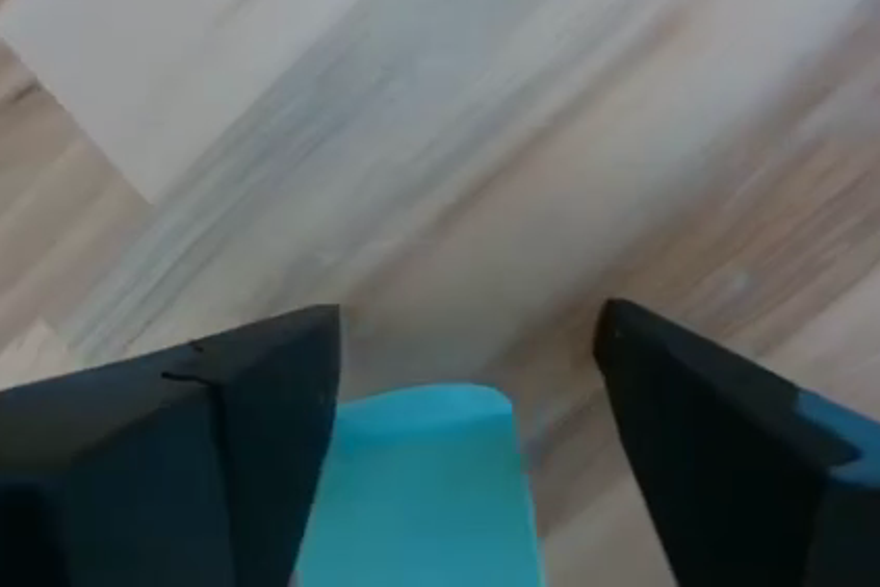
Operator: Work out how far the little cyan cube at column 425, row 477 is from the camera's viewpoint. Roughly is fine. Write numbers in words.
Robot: Eleven centimetres
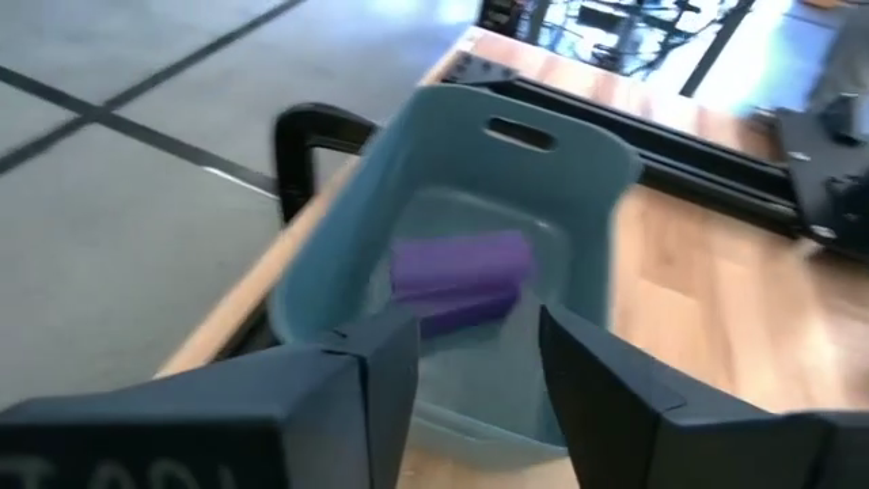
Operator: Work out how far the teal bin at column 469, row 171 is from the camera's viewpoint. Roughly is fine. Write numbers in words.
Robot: Thirty centimetres
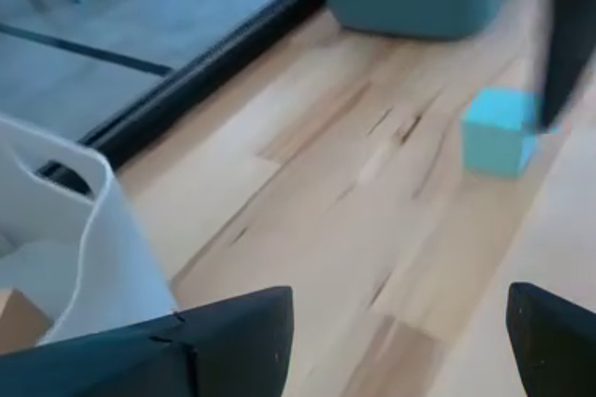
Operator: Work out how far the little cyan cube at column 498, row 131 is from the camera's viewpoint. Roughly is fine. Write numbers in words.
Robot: Twenty-three centimetres
